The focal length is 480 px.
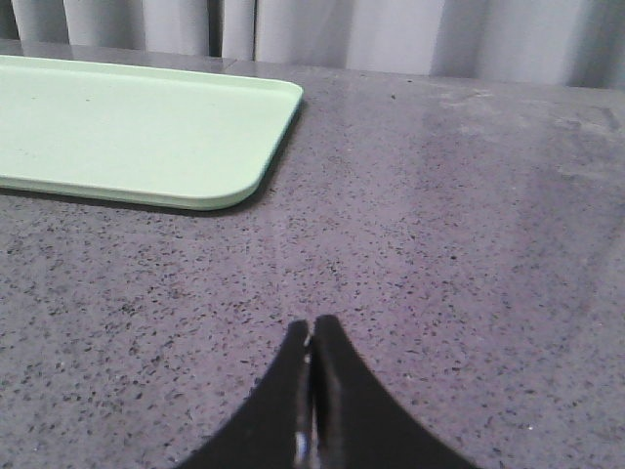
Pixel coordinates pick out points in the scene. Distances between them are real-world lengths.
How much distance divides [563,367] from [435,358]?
0.052 meters

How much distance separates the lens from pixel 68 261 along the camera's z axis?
24.3 centimetres

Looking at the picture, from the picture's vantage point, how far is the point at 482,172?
36.4 cm

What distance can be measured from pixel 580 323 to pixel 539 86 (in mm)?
457

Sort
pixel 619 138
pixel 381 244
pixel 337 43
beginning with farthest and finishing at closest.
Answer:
pixel 337 43 → pixel 619 138 → pixel 381 244

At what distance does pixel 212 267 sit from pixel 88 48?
0.546 meters

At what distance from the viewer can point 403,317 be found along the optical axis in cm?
21.9

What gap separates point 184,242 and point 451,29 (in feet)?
1.567

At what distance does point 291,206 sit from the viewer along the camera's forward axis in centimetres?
30.2

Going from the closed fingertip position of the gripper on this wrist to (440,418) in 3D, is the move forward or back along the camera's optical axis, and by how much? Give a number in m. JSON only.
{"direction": "forward", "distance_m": 0.057}

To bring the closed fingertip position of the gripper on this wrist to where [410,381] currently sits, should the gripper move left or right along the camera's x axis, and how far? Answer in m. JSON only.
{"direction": "right", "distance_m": 0.036}

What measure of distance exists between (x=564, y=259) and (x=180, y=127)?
0.990 feet

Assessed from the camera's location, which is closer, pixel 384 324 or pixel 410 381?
pixel 410 381

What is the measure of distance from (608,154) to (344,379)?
41.4 centimetres

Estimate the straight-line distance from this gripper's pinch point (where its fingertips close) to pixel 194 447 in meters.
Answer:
0.073

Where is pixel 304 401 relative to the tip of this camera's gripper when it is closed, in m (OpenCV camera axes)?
(-0.004, -0.003, -0.038)

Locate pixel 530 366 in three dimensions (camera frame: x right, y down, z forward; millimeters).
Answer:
(90, 59, 198)

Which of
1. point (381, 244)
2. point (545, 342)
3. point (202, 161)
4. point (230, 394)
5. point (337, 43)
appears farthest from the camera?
point (337, 43)

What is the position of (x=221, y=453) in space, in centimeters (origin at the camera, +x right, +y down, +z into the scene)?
(-1.2, 3.0, 6.4)

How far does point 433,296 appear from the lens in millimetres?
233

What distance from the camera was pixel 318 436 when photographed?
8.9 centimetres

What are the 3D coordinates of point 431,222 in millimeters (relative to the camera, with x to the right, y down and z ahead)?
(74, -1, 294)

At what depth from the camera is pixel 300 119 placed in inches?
17.52

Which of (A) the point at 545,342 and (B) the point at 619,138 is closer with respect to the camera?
(A) the point at 545,342

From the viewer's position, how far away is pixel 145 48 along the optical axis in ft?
2.146

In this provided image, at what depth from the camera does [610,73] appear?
599 mm

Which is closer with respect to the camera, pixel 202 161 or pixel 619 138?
pixel 202 161
